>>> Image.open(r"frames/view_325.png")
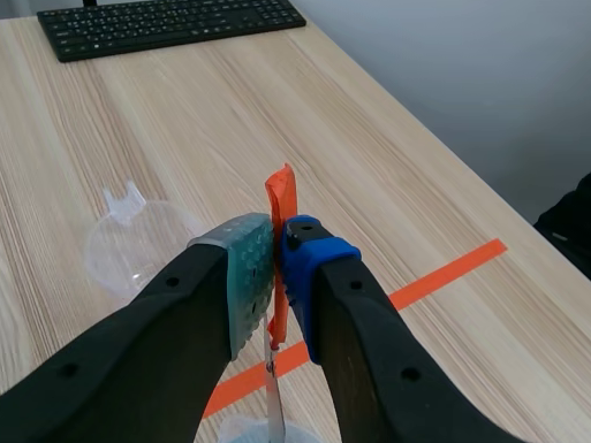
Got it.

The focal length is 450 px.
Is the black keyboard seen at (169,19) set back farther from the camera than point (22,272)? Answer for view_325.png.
yep
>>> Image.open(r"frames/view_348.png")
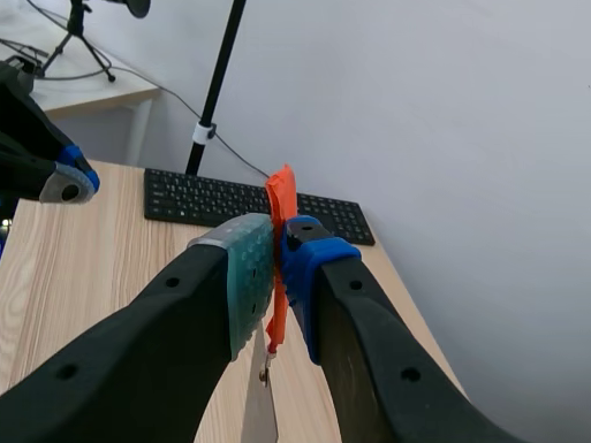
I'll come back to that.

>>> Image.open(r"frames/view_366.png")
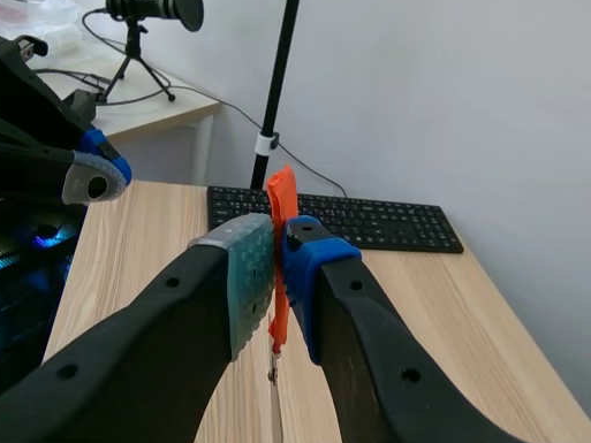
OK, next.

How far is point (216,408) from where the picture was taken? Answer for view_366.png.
43.2 centimeters
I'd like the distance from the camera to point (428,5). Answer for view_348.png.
72.9 centimeters
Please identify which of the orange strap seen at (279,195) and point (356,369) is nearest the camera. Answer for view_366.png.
point (356,369)
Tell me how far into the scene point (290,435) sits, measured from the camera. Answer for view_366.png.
42.5 centimeters
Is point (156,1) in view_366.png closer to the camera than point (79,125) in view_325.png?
nope
